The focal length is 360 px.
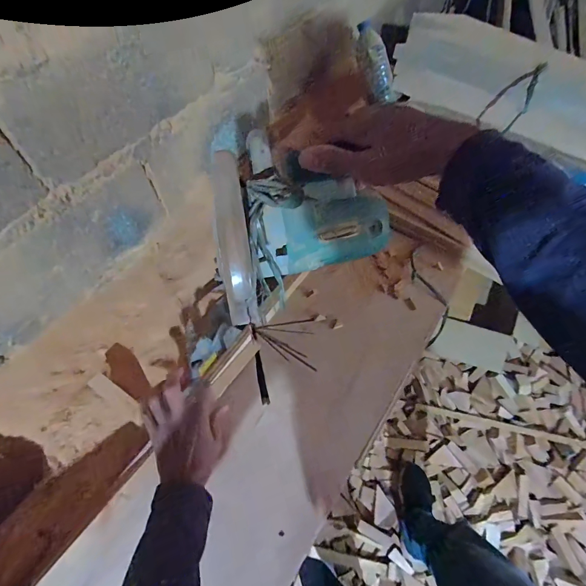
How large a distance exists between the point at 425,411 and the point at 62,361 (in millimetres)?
1201

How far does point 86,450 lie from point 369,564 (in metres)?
1.013

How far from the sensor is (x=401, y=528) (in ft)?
4.016

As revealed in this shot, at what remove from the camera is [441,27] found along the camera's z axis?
2.654 feet

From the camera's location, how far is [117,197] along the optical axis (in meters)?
0.709

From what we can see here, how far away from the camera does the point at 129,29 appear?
1.840 ft

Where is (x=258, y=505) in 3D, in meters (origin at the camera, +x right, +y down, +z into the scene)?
(-0.057, 0.349, 0.584)

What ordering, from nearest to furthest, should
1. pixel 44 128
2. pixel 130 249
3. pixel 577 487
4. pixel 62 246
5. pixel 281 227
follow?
1. pixel 281 227
2. pixel 44 128
3. pixel 62 246
4. pixel 130 249
5. pixel 577 487

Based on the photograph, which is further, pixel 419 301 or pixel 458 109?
pixel 458 109

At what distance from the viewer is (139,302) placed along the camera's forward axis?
0.823 metres

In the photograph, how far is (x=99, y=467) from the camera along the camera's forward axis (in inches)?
25.62

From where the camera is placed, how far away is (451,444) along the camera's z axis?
4.317 feet

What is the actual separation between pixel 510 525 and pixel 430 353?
24.40 inches

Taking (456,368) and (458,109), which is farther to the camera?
(456,368)

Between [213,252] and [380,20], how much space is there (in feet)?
3.456

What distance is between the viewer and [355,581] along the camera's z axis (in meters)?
1.144

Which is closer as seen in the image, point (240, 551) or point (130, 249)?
point (240, 551)

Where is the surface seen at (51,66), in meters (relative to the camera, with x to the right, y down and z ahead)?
(-0.341, -0.319, 0.503)

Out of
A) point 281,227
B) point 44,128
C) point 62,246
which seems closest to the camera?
point 281,227

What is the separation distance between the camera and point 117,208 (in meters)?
0.722

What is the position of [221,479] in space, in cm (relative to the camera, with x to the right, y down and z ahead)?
(-11.6, 30.3, 57.9)

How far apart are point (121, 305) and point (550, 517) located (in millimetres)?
1519

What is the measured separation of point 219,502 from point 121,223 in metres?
0.569
